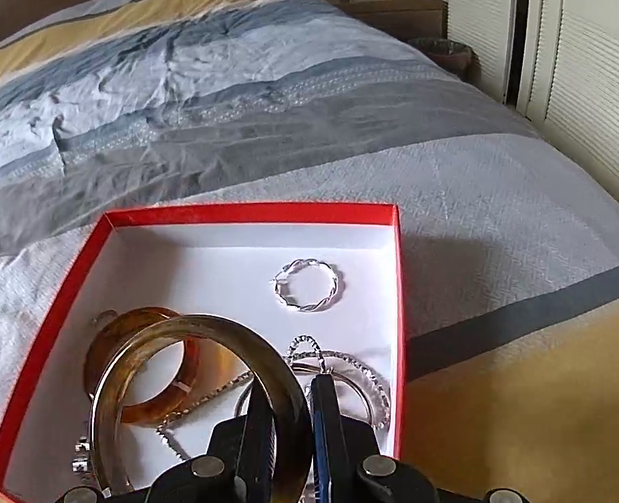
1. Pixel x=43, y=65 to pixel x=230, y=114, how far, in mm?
Looks like 909 mm.
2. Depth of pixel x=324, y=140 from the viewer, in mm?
Around 377 mm.
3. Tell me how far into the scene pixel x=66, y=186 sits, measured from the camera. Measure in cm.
Looks like 38.1 cm.
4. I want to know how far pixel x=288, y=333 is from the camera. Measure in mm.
I'd estimate 230 mm.
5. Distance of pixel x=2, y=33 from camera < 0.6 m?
no
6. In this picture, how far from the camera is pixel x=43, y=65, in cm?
The camera is 92.3 cm from pixel x=43, y=65.
